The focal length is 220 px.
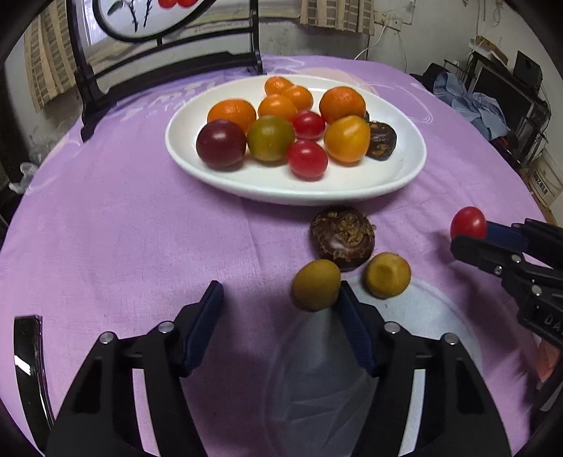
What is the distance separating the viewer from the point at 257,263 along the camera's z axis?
0.422 feet

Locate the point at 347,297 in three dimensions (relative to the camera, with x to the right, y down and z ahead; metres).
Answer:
(0.034, 0.032, 0.099)

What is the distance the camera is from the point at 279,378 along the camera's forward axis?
0.306ft

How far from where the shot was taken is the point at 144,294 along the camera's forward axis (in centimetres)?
11.4

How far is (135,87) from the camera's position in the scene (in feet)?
0.892

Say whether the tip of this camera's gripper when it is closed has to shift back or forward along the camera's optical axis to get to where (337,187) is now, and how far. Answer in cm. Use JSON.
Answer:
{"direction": "forward", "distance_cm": 2.5}

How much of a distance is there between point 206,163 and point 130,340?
12.9cm

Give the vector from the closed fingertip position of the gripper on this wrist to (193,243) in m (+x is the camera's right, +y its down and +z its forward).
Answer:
(-0.056, -0.027, 0.005)

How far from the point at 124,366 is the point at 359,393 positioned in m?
0.114

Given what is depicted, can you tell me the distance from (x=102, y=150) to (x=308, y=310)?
1.021ft

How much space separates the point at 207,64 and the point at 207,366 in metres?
0.431

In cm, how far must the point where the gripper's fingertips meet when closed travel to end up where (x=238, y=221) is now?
5.1

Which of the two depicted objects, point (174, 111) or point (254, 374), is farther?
point (174, 111)

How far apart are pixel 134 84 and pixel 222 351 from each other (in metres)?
0.451

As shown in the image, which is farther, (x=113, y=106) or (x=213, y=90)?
(x=113, y=106)

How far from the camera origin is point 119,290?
113 mm

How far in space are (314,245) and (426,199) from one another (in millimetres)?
130

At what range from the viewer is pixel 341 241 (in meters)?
0.115

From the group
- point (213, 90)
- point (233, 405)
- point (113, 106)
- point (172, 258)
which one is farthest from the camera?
point (113, 106)

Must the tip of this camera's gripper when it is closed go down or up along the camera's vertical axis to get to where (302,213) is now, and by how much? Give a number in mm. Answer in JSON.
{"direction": "up", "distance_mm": 47}

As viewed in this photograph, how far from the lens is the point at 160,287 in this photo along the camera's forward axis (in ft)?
0.384

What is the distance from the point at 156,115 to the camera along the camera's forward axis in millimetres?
237

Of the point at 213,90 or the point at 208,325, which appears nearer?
the point at 208,325

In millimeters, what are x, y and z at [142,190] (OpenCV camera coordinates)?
(-121, -37, 162)

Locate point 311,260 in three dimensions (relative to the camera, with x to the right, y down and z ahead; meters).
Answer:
(0.020, 0.018, 0.131)

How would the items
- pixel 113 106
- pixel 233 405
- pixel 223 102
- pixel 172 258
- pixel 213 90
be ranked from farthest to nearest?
pixel 113 106
pixel 213 90
pixel 223 102
pixel 172 258
pixel 233 405

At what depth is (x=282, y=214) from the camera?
0.149 metres
